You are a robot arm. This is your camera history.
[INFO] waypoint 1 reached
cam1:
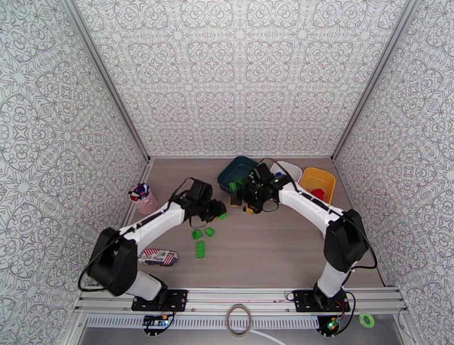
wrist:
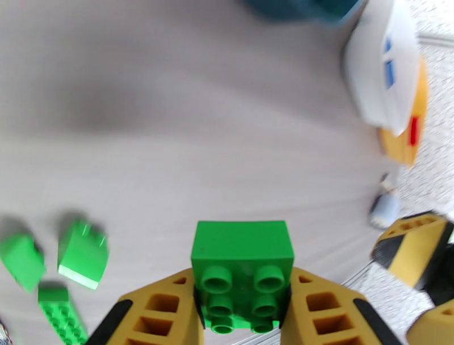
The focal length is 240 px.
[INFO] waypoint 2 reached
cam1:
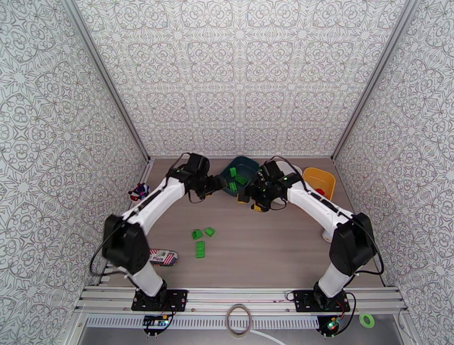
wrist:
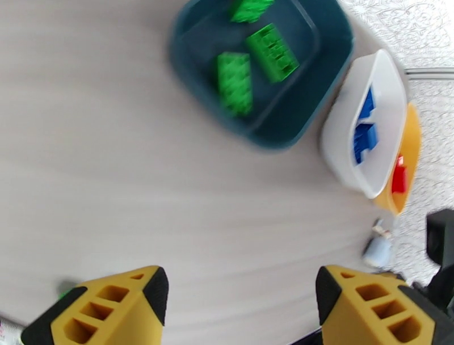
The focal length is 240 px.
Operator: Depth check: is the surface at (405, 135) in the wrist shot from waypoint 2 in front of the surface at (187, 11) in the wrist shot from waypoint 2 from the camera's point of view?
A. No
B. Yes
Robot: A.
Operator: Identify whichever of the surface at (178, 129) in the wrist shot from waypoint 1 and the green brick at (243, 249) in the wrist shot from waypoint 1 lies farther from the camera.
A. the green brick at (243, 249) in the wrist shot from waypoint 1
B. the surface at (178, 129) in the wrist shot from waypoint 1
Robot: B.
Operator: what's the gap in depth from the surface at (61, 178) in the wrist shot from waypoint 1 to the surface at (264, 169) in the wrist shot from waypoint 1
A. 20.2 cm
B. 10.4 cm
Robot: B.
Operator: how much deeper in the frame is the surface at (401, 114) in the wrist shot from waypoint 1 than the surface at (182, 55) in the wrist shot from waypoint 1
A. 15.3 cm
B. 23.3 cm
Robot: A.
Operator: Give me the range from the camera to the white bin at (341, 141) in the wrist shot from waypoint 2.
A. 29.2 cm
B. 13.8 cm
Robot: A.
